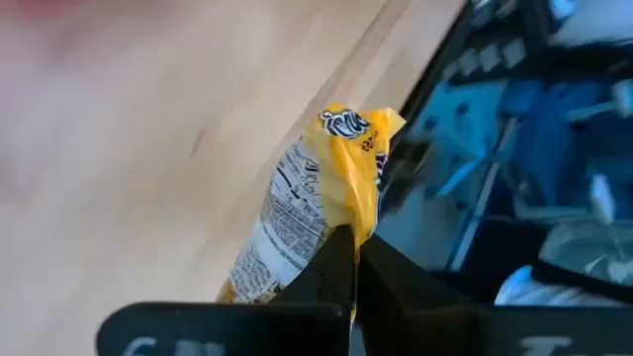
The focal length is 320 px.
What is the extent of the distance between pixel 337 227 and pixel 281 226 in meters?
0.023

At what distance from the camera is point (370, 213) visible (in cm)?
9.9

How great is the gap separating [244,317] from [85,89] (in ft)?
0.660

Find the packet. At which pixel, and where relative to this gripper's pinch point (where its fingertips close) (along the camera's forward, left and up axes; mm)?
(316,202), offset (-2, 11, 12)

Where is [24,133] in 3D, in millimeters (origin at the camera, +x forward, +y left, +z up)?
(164, 153, 25)

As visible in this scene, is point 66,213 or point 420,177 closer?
point 66,213

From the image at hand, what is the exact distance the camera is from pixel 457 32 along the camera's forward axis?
422mm

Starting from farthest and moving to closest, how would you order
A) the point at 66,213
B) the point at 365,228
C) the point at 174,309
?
the point at 66,213 > the point at 365,228 > the point at 174,309

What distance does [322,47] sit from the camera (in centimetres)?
28.5

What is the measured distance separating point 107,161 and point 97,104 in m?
0.033

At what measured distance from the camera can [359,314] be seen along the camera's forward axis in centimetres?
8.9

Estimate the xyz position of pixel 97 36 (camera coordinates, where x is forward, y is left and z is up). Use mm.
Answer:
(181, 127, 83)

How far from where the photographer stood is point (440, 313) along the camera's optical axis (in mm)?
43

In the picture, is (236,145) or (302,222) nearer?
(302,222)

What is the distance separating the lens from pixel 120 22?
0.187m

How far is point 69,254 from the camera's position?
7.06 inches

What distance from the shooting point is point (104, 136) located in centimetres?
18.6

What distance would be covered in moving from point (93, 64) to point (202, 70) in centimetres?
6.3
